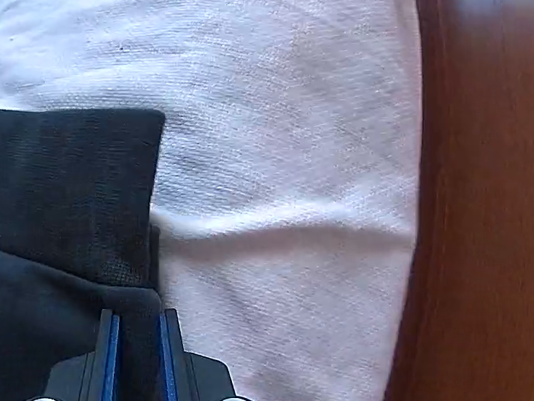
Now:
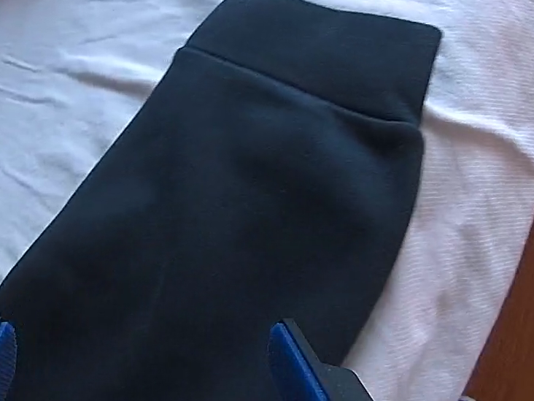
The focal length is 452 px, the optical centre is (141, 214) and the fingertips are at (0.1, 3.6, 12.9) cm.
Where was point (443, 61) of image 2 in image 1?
[188, 142]
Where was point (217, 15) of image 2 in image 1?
out of view
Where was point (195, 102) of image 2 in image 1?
out of view
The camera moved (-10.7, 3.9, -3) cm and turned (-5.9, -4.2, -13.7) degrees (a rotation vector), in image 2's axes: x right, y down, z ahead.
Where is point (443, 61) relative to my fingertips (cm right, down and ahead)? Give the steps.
Same point in image 1: (188, 142)
Lens distortion: too large to triangulate
Depth by eye ≈ 16.4 cm
Right of the camera ≈ 13.8 cm
Down from the camera ≈ -7.0 cm
From the fingertips = (right, down, depth) − fingertips = (13.8, -7.0, 16.4) − (0.1, 3.6, 12.9) = (13.7, -10.6, 3.5) cm
Between the fingers? no
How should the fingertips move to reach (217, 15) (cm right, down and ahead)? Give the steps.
Same point in image 1: out of view, so can't triangulate
Depth by eye ≈ 21.9 cm
Right of the camera ≈ 4.0 cm
Down from the camera ≈ -10.5 cm
From the fingertips = (right, down, depth) − fingertips = (4.0, -10.5, 21.9) − (0.1, 3.6, 12.9) = (3.9, -14.1, 9.0) cm
Between the fingers? no
